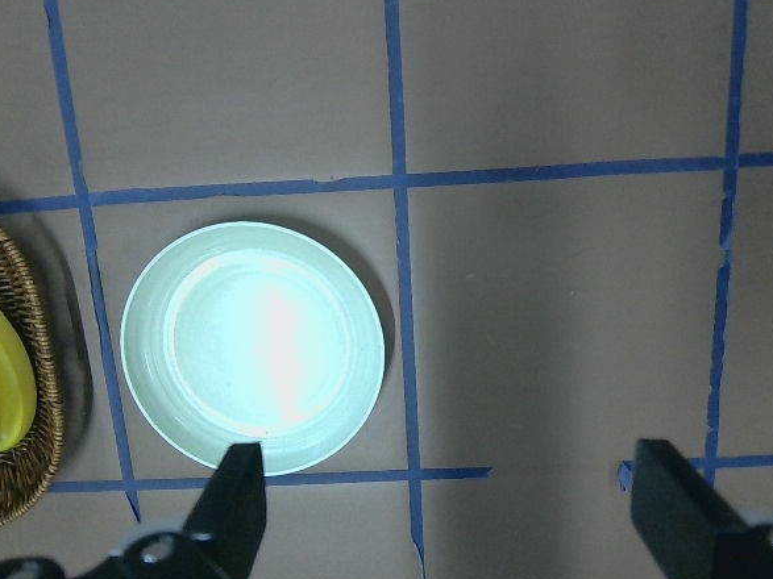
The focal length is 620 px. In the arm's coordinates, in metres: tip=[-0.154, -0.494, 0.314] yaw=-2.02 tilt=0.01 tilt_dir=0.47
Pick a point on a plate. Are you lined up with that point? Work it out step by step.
Plate: at (253, 337)
Going straight down, the gripper lands at: (431, 277)
Offset right in the image ≈ -0.137 m
Offset up in the image ≈ -0.044 m
Image right, in the arm's axes = (cos(yaw), sin(yaw)) = (cos(-2.02), sin(-2.02)) = (-0.434, -0.901)
Image up, in the arm's axes = (-sin(yaw), cos(yaw)) = (0.901, -0.434)
Move = offset right × image right + offset up × image up = -0.137 × (-0.434, -0.901) + (-0.044) × (0.901, -0.434) = (0.020, 0.143) m
New position = tip + move = (-0.154, -0.494) + (0.020, 0.143) = (-0.134, -0.351) m
Length of the move = √(0.020² + 0.143²) = 0.144 m
Lined up (within 0.02 m)? 0.144 ≥ 0.02, so no
